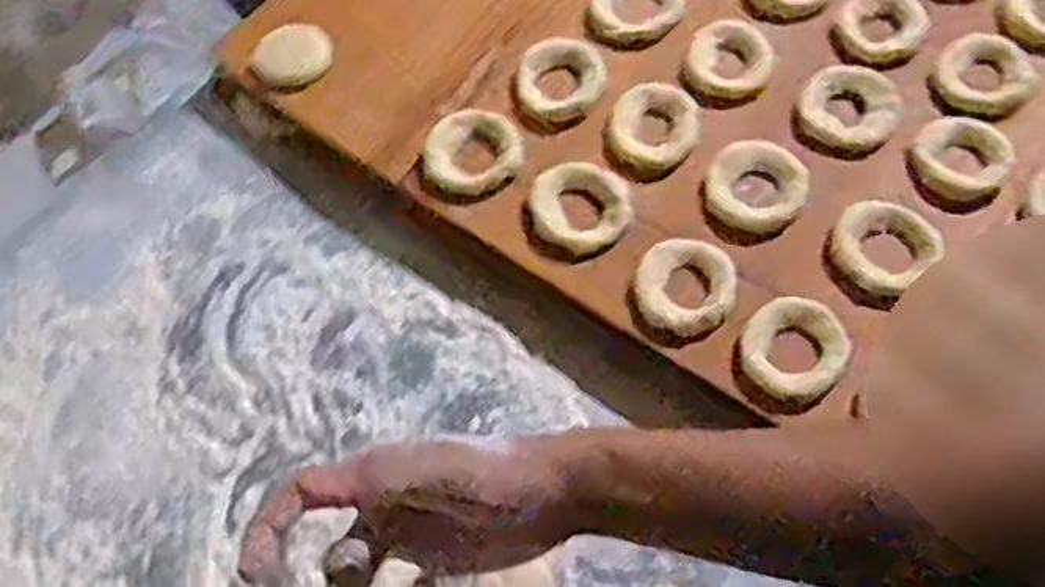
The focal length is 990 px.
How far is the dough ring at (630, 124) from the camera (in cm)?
66.7
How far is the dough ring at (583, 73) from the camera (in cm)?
69.9
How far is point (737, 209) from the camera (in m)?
0.63
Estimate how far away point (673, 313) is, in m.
0.60
